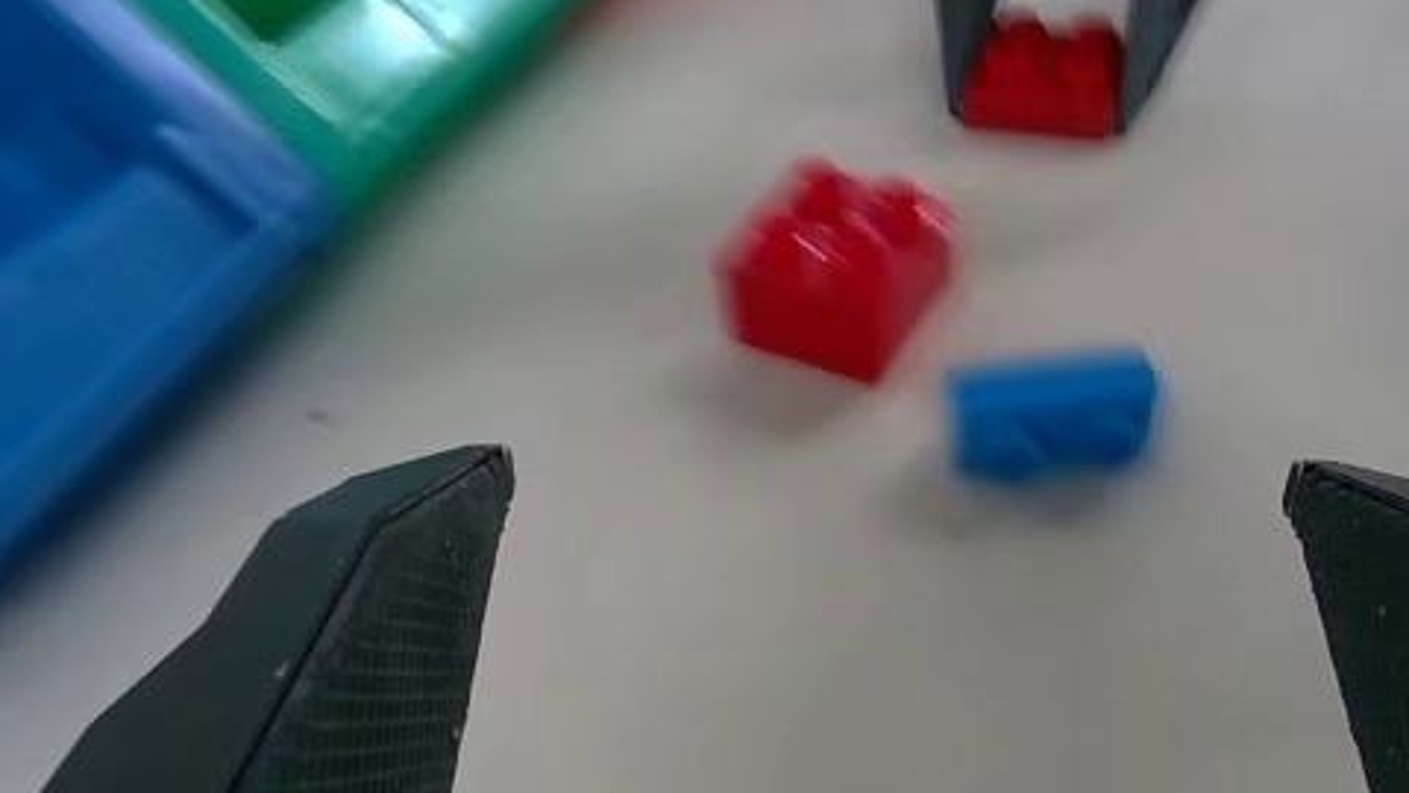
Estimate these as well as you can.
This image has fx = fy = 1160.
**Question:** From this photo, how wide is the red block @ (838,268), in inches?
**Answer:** 1.4in.

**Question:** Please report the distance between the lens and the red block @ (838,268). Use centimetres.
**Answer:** 19.7cm.

